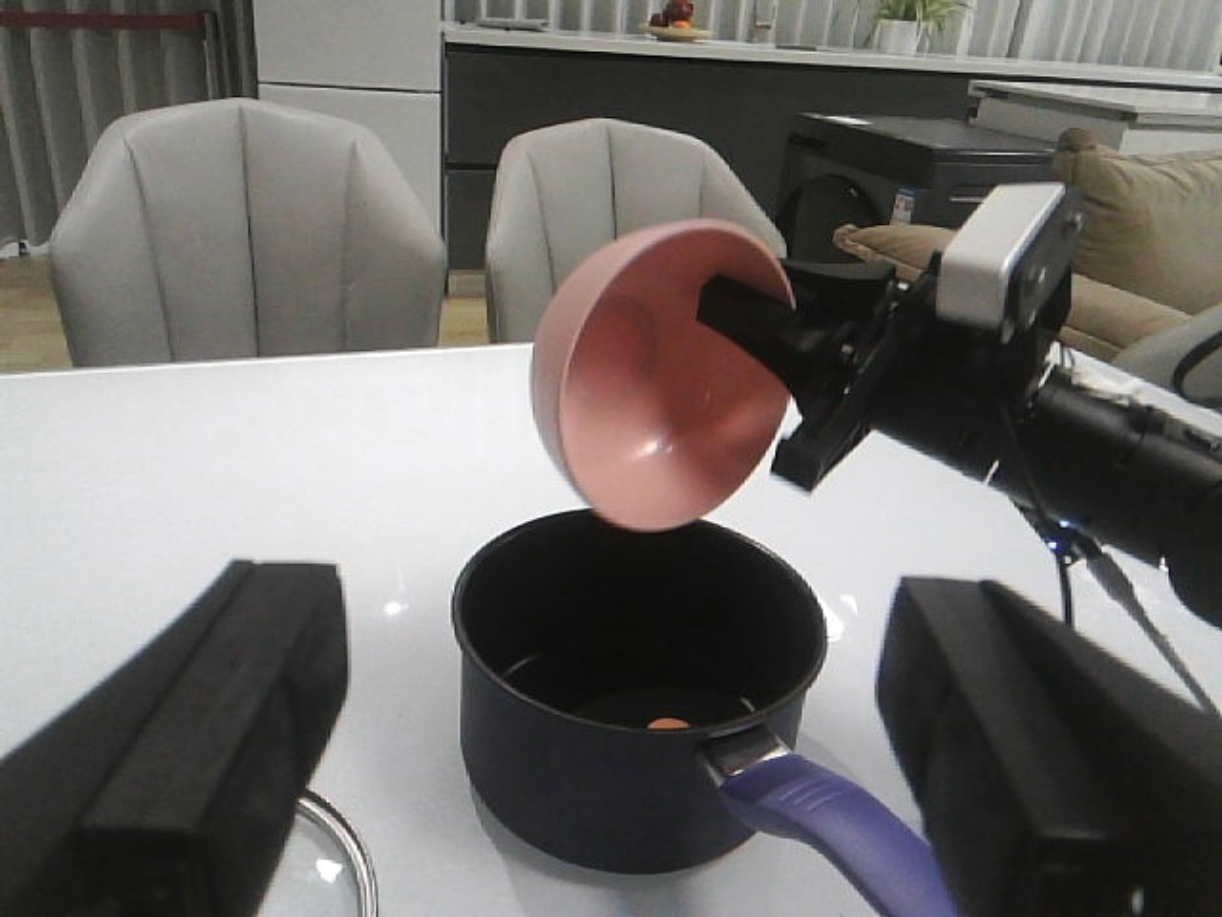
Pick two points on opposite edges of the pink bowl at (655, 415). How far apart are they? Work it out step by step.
Physical span ≈ 12.9 cm
Edge pixels: (654, 530), (666, 225)
Apparent span = √((666 − 654)² + (530 − 225)²) = 305 px
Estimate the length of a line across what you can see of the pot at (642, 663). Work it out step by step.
Physical span ≈ 15.6 cm
Edge pixels: (686, 865), (738, 535)
Apparent span = √((738 − 686)² + (865 − 535)²) = 334 px
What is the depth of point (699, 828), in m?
0.381
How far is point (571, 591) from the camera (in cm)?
50.8
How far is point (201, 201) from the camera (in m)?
1.239
